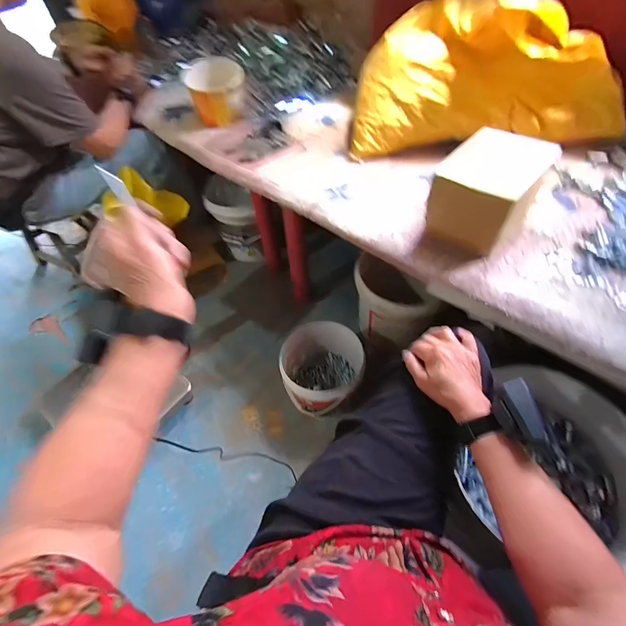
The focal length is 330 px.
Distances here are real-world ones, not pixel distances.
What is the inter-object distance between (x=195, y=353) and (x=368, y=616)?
914 millimetres

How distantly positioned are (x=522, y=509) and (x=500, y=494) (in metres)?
0.022

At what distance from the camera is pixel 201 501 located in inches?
32.92

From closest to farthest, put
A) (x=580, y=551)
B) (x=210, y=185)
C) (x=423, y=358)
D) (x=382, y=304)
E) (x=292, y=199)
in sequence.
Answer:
(x=580, y=551) < (x=423, y=358) < (x=292, y=199) < (x=382, y=304) < (x=210, y=185)

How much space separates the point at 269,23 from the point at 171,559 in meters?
1.612

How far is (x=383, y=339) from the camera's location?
99.0 centimetres

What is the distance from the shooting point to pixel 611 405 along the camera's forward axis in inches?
21.19

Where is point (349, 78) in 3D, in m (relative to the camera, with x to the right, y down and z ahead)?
(0.111, -0.709, 1.014)

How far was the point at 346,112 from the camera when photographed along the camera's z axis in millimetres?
929

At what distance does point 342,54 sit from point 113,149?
0.758 meters

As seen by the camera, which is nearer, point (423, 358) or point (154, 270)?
point (154, 270)

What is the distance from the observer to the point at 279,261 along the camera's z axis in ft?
4.190

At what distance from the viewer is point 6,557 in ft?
0.659

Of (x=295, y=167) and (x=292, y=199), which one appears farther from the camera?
(x=295, y=167)

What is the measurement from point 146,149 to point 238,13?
659mm

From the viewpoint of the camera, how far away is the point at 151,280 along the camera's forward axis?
301 millimetres

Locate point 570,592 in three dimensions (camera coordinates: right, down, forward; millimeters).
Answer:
(222, 240, 288)

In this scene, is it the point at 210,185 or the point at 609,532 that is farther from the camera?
the point at 210,185

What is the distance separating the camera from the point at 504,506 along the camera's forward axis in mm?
345

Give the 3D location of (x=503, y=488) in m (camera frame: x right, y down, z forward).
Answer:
(0.199, 0.184, 0.351)

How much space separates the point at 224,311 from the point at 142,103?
2.228 ft

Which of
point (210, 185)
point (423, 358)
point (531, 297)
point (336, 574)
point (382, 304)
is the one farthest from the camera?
point (210, 185)

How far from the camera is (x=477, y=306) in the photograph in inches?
21.31
